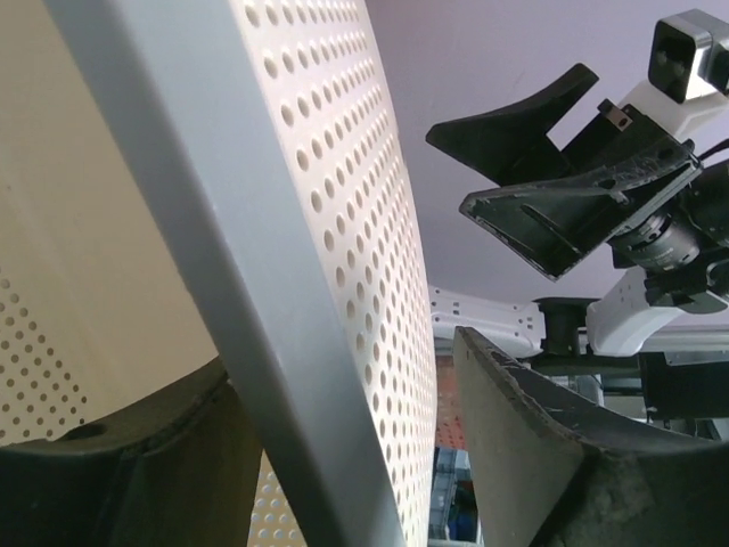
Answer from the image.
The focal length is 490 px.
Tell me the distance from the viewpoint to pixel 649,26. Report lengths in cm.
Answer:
The camera is 63.7cm from pixel 649,26.
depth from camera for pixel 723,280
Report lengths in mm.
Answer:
About 358mm from the camera.
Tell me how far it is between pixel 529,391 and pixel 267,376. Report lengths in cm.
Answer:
Close to 4.9cm.
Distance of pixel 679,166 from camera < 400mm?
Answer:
yes
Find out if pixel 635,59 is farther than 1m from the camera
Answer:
no
